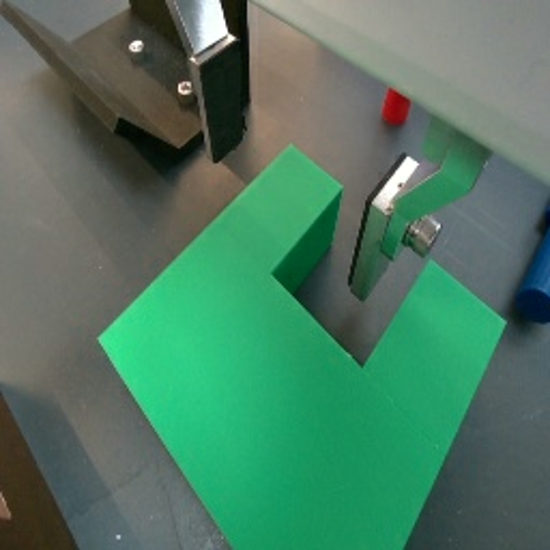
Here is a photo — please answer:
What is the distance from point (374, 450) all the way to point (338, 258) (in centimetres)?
7.8

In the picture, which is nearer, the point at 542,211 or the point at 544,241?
the point at 544,241

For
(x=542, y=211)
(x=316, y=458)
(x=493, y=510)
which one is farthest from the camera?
(x=542, y=211)

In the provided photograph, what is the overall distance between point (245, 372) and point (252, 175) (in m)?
0.101

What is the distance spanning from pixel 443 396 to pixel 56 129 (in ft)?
0.748

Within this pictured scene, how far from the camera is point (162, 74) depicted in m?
0.214

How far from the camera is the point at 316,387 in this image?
0.347ft

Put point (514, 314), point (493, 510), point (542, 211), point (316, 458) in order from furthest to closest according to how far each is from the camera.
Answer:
point (542, 211) > point (514, 314) > point (493, 510) > point (316, 458)

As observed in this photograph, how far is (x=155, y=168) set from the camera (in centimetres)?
18.8

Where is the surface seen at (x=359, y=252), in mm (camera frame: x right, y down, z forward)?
(34, -6, 126)

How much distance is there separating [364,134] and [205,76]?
0.107m

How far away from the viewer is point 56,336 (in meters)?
0.145

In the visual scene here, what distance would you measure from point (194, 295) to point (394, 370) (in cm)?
7.0

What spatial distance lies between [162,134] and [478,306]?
0.533 ft

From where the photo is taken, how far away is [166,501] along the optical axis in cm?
11.8

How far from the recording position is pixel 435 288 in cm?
12.1

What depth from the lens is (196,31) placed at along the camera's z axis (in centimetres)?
12.5

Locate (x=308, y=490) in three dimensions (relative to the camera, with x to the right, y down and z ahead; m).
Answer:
(0.011, 0.046, 0.094)

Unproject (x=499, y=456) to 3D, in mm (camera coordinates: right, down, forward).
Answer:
(87, 51, 125)

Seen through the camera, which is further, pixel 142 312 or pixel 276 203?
pixel 276 203

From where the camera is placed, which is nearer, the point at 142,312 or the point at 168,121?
the point at 142,312

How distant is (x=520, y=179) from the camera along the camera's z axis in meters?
0.185

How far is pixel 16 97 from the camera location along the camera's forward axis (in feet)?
0.702
